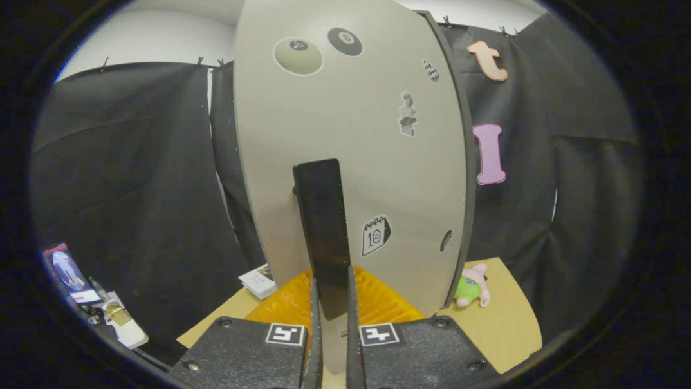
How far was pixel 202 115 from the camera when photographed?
84.7 centimetres

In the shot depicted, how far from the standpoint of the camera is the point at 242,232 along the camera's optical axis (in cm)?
102.8

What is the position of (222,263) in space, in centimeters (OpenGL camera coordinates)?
(-66.8, -44.3, -93.4)

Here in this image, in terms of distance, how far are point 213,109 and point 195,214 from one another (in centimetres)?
69.8

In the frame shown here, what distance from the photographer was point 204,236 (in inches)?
34.32

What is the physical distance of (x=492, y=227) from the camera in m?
0.827

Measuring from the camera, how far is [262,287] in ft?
2.008

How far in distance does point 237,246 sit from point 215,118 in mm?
844

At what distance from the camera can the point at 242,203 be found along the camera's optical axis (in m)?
0.990

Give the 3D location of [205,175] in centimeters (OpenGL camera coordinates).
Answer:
(-71.5, 10.5, -88.4)

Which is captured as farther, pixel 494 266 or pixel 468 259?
pixel 468 259

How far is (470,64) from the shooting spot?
649 millimetres

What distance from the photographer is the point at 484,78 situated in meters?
0.651

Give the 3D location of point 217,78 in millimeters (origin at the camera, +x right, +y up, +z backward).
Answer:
(-780, 822, -895)

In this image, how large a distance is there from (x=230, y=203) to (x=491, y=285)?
133.1 cm

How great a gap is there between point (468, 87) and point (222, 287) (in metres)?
1.741

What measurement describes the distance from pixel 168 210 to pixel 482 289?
4.525 feet

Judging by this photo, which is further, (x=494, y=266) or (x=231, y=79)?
(x=231, y=79)

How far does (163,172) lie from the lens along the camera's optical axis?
2.304 feet

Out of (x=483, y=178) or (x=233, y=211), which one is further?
(x=233, y=211)

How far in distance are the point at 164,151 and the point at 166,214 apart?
14.31 inches
